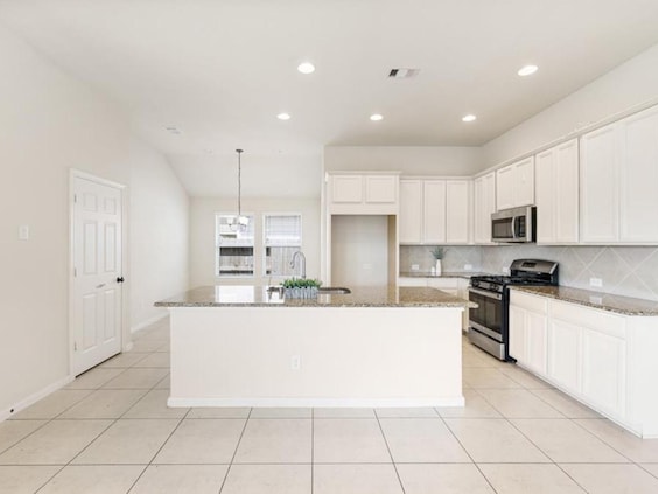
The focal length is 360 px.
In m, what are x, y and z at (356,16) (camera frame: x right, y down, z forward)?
(0.19, -1.64, 2.56)

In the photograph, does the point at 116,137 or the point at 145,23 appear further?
the point at 116,137

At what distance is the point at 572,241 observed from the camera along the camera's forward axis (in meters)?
3.50

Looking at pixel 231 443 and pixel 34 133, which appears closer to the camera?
pixel 231 443

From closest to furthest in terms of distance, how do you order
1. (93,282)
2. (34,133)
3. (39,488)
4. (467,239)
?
(39,488) → (34,133) → (93,282) → (467,239)

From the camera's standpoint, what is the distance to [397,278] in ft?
17.5

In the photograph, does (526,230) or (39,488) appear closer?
(39,488)

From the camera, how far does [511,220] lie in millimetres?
4400

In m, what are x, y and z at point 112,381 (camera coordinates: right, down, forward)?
(-2.15, 1.33, 3.48)

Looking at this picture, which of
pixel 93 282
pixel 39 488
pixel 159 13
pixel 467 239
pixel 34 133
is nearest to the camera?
pixel 39 488

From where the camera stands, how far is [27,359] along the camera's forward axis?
2918 mm

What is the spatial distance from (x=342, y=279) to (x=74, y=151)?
4046 mm

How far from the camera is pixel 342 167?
5.74 metres

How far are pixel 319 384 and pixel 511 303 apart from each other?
239 cm

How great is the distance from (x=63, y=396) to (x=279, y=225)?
5431 mm

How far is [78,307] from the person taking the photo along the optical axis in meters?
3.54

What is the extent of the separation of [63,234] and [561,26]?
15.0 feet

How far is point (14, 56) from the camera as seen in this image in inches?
109

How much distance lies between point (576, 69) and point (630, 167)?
1.10 metres

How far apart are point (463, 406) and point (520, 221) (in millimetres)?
2316

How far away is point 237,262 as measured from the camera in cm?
806

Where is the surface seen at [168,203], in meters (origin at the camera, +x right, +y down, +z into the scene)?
(-3.05, -0.82, 6.67)

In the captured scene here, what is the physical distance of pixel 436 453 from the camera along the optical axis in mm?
2366
